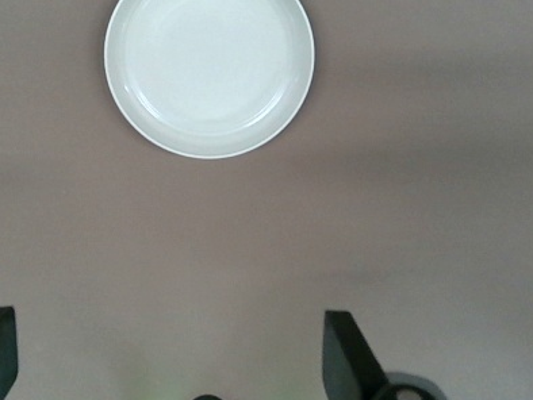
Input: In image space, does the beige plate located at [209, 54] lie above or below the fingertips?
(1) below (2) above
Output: (2) above
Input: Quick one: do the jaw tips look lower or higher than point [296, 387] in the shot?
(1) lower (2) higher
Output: (2) higher
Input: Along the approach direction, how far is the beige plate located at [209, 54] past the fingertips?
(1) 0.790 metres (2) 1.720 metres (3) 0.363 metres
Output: (3) 0.363 metres
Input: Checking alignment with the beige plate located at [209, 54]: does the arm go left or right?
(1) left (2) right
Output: (2) right
